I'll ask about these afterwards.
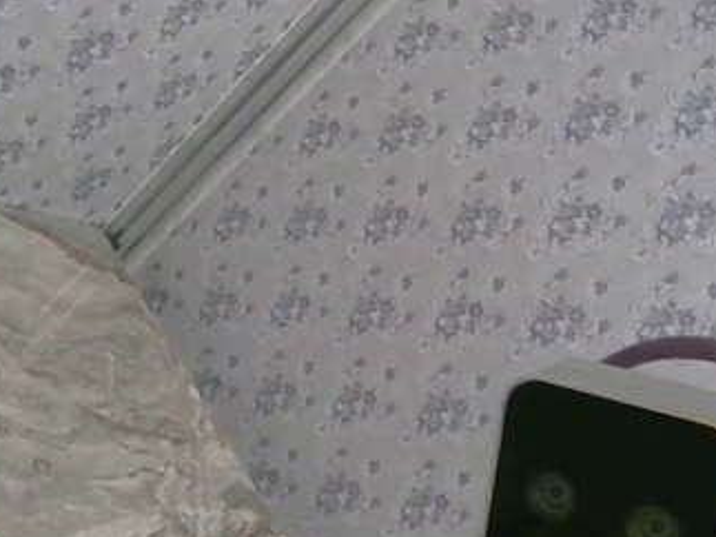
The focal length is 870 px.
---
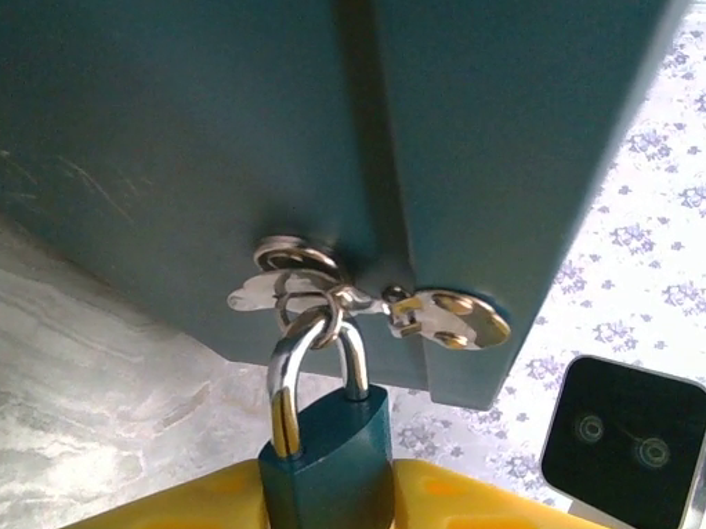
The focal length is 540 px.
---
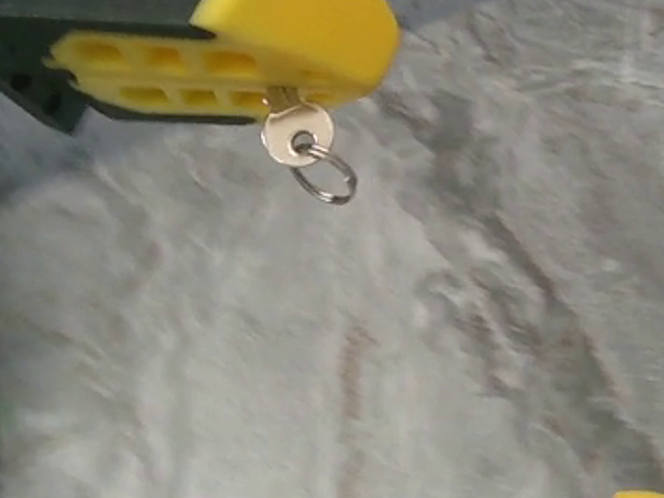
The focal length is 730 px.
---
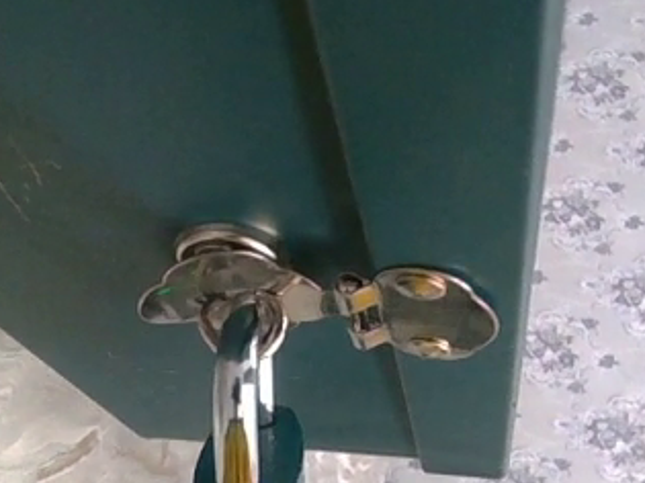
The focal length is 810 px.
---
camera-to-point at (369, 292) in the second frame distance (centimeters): 8
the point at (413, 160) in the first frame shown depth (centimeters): 83
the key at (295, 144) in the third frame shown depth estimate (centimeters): 15
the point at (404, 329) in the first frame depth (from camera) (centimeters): 81
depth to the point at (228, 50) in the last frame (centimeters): 6
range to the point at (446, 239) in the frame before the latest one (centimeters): 47
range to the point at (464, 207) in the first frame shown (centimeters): 80
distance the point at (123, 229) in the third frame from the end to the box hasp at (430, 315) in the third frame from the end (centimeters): 5
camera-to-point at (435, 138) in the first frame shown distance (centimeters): 82
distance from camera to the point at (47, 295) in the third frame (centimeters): 54
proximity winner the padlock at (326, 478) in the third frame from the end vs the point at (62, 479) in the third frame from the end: padlock at (326, 478) in the third frame from the end
